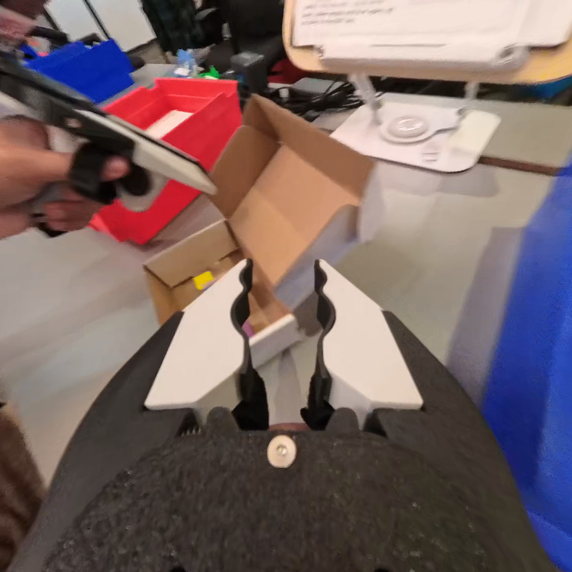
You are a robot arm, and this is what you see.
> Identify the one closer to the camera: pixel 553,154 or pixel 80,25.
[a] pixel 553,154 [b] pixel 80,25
[a] pixel 553,154
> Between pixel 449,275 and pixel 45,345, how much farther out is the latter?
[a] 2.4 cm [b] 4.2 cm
[b] 4.2 cm
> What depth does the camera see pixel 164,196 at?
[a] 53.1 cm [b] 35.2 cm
[b] 35.2 cm
